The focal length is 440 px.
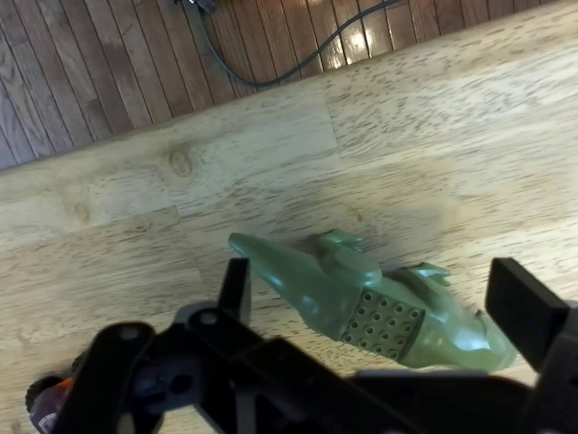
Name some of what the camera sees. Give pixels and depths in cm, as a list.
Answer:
- kitchen counter [260, 175]: 24.5 cm
- green dinosaur toy [380, 322]: 21.0 cm

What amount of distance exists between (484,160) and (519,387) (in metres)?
0.166

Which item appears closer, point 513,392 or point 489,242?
point 513,392

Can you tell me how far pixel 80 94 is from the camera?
1145mm

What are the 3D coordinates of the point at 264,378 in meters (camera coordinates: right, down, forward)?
(-0.005, 0.031, 0.086)

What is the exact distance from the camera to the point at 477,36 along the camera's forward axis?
0.222 m

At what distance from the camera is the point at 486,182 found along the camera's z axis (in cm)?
23.8

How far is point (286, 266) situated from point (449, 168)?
4.03 inches

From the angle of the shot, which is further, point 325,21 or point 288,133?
point 325,21

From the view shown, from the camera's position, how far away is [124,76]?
112.2 centimetres

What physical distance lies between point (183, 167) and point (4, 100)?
1185 millimetres

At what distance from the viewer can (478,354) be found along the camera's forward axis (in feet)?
0.694

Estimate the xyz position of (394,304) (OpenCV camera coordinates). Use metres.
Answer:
(0.049, 0.041, 0.206)

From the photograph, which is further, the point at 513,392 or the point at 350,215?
the point at 350,215

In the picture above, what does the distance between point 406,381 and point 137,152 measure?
0.202 meters

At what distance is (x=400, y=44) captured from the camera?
1058 mm

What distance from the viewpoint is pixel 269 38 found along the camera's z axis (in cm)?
106.6

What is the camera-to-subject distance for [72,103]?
115.4 centimetres
